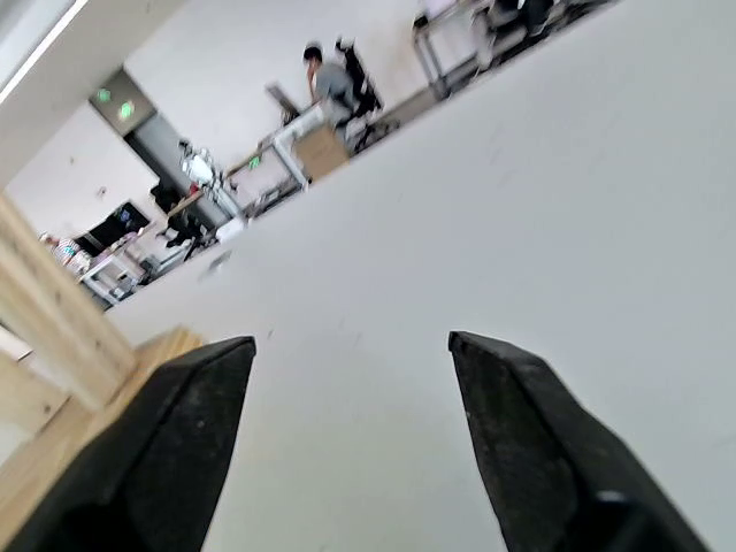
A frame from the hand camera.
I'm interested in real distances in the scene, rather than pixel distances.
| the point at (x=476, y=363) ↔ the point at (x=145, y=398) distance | 0.069 m |
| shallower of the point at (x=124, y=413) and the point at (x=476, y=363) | the point at (x=124, y=413) |
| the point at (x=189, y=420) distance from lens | 0.066 m |
